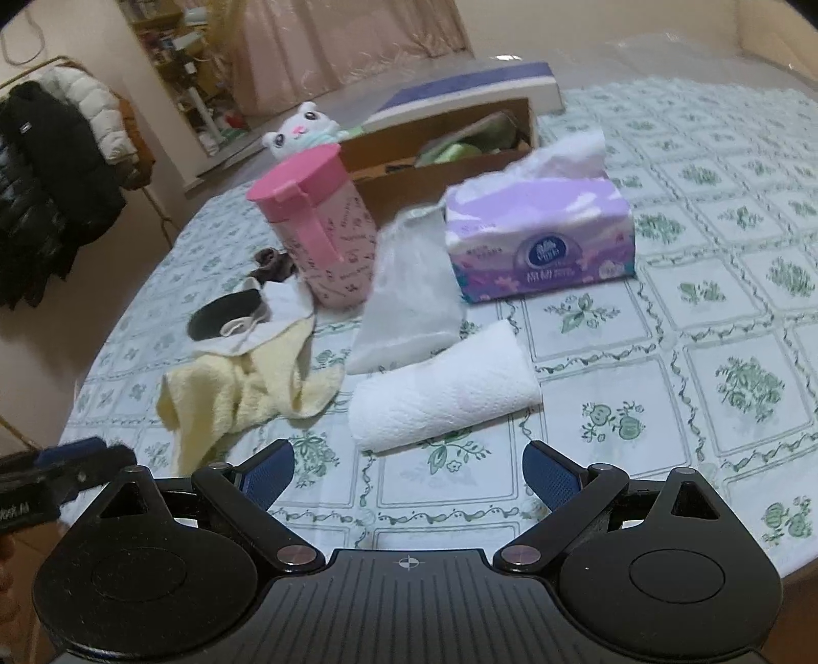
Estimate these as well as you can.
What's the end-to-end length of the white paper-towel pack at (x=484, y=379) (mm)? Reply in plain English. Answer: The true length of the white paper-towel pack at (x=484, y=379), not its pixel size, is 118 millimeters.
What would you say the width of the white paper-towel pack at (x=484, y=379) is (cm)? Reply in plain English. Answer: A gripper closing on the white paper-towel pack at (x=484, y=379) needs an opening of about 4.7 centimeters.
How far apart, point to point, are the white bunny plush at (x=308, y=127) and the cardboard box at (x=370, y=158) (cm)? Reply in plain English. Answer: The segment joining the white bunny plush at (x=308, y=127) and the cardboard box at (x=370, y=158) has a length of 14.8 centimeters.
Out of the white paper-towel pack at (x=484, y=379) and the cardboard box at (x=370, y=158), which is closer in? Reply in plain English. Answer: Of the two, the white paper-towel pack at (x=484, y=379) and the cardboard box at (x=370, y=158), the one nearest the camera is the white paper-towel pack.
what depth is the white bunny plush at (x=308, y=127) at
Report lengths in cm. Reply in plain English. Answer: The distance between the lens and the white bunny plush at (x=308, y=127) is 58.6 centimeters.
